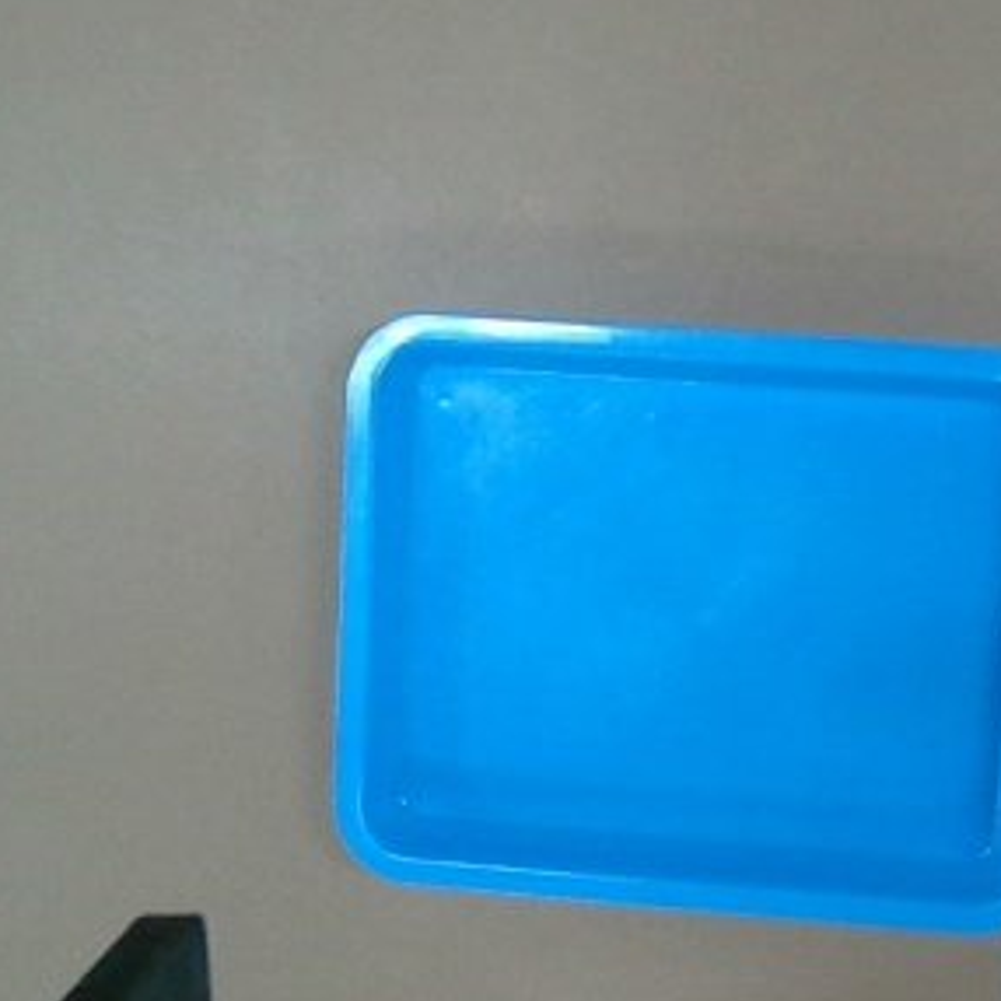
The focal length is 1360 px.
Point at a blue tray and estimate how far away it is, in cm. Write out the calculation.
Position in the image: (708, 610)
Opposite edges: (690, 906), (729, 333)
Apparent size = sqrt((729 - 690)^2 + (906 - 333)^2) = 574 px
Real size: about 26.5 cm
Depth = focal length * real size / apparent size = 1360 * 26.5 / 574 = 62.8 cm
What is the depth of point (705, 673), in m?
0.642
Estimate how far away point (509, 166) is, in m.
0.625
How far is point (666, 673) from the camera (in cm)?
64.3
